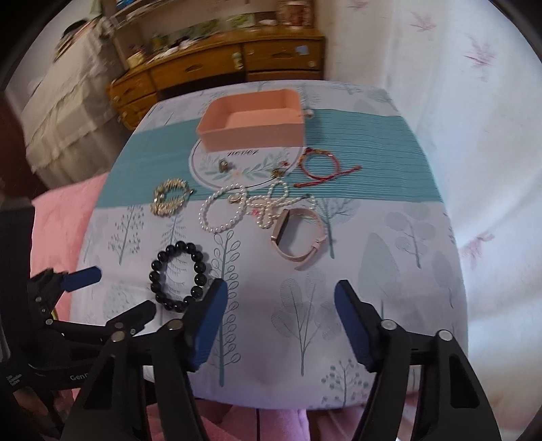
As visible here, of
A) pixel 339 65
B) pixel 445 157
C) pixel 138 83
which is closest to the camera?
pixel 445 157

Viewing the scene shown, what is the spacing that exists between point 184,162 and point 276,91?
22.7 centimetres

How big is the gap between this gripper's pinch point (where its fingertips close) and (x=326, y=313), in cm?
11.4

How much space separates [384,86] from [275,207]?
0.52 meters

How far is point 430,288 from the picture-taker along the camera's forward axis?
0.701ft

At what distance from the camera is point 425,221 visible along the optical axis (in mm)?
254

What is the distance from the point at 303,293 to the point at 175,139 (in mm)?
389

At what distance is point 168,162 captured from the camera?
340 mm

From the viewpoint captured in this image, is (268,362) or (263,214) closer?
(268,362)

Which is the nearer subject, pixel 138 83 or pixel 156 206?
pixel 156 206

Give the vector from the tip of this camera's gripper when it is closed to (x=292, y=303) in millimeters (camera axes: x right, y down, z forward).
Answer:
(14, 42, 95)

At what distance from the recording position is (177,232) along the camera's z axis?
0.897ft

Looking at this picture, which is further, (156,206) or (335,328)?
(156,206)

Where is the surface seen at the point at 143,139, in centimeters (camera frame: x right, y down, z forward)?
(-33.1, -22.6, 39.0)

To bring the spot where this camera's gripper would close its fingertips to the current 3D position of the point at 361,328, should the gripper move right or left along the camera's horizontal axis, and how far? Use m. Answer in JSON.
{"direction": "right", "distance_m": 0.034}

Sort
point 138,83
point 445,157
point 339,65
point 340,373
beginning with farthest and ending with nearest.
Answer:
point 138,83, point 339,65, point 445,157, point 340,373

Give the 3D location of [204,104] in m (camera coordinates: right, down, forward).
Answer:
(-0.187, -0.320, 0.425)

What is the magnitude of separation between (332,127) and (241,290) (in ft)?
1.07

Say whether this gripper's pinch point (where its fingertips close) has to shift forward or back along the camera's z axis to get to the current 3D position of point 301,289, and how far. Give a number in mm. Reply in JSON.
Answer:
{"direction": "forward", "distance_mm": 101}

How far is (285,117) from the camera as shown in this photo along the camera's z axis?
367 millimetres

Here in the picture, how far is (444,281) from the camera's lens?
0.21m

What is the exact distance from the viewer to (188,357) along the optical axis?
0.215 feet

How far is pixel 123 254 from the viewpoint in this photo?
0.27m

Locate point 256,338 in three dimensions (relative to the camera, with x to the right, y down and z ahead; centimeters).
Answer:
(-2.5, 11.7, 20.9)

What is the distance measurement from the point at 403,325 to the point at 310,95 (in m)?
0.48

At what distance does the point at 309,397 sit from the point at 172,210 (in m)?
0.31

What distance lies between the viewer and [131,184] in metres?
0.33
